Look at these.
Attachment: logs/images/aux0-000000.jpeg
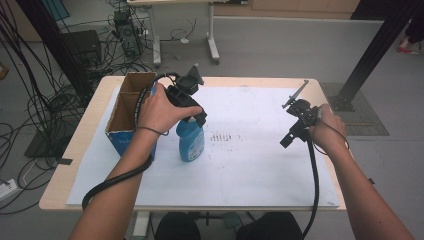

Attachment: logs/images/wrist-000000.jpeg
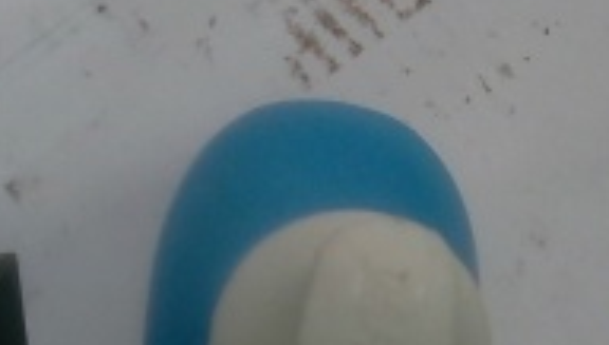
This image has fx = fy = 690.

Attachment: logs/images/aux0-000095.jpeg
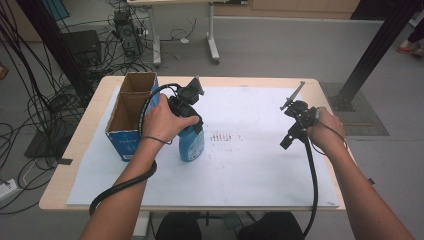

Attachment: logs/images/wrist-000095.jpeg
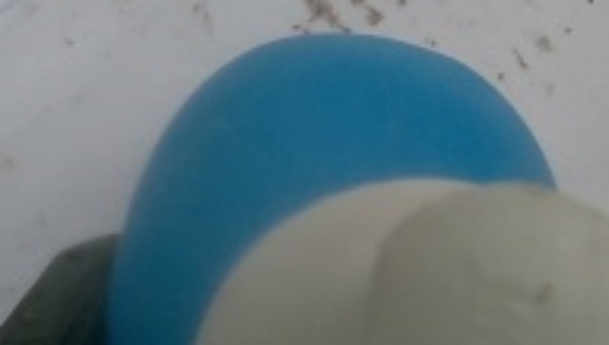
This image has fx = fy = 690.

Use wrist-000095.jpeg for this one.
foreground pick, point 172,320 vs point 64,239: Point 172,320.
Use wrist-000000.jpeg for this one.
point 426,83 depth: 27.7 cm.
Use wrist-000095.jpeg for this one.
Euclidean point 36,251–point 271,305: 18.3 cm.
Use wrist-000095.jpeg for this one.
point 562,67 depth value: 25.0 cm.
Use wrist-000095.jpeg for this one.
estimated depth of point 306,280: 6.0 cm.
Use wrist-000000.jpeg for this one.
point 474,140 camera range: 27.8 cm.
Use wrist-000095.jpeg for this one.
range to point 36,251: 22.2 cm.
